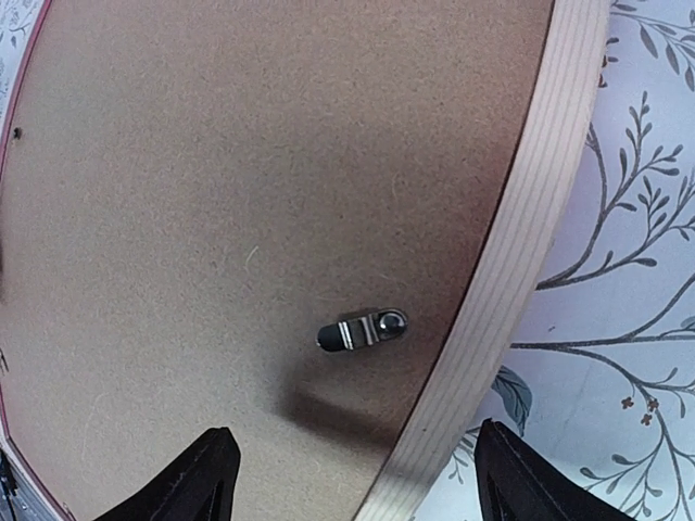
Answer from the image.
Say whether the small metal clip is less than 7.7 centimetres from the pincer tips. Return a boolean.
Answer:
True
